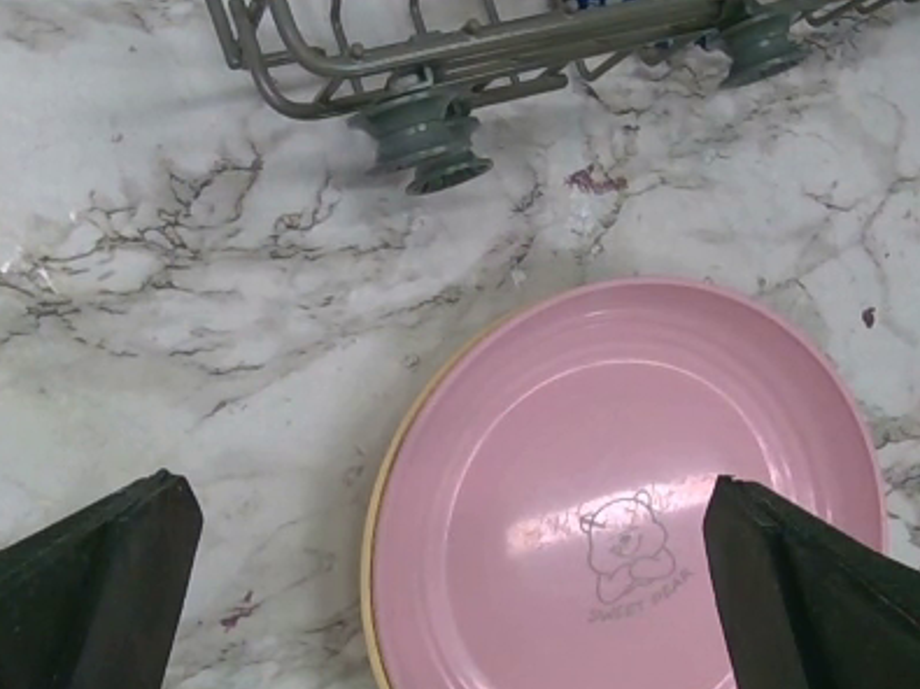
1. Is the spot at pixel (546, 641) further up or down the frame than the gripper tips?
down
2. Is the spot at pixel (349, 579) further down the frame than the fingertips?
yes
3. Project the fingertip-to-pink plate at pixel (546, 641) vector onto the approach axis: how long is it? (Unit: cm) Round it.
6 centimeters
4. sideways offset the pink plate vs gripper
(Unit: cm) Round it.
3 centimeters to the right
